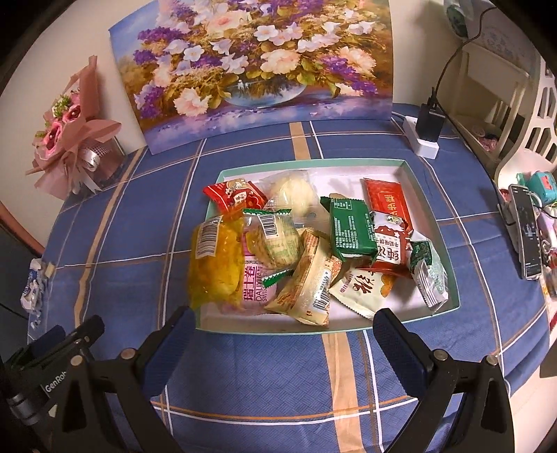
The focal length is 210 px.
Q1. Suppose the flower painting located at column 204, row 68 stays put and the charger block located at column 424, row 148 gets nudged away from it. Seen from the camera, does the charger block located at column 424, row 148 slide right or left?
A1. right

Q2. If the photo were a map with north at the top, would the charger block located at column 424, row 148 be north of the flower painting located at column 204, row 68?
A2. no

Q3. Which sideways nudge to the charger block located at column 424, row 148 is the risky one with the flower painting located at column 204, row 68 nearby, right or left from the camera's view?
A3. left

Q4. A gripper starting at the camera moves straight at a fixed speed. Which of the charger block located at column 424, row 148 or the yellow packet located at column 215, row 276 takes more time to reach?
A4. the charger block

